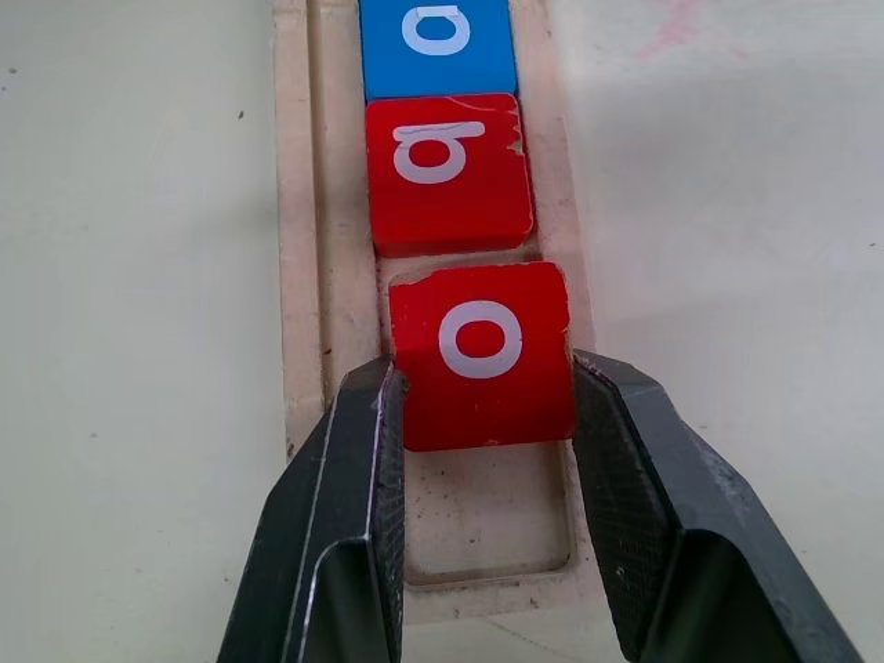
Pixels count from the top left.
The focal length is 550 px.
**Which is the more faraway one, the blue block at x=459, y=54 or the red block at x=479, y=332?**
the blue block

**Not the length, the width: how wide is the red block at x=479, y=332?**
2.9 centimetres

